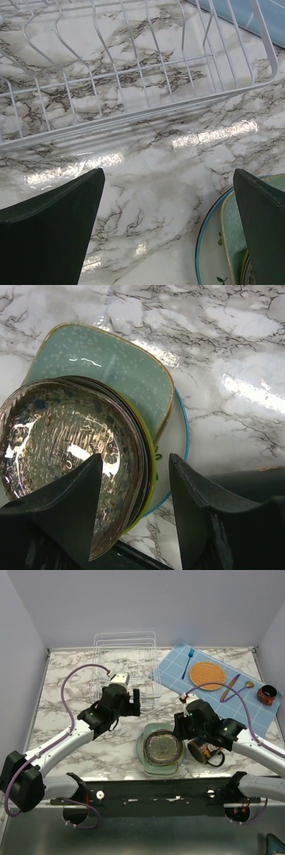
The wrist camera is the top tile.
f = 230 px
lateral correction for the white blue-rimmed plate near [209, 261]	right
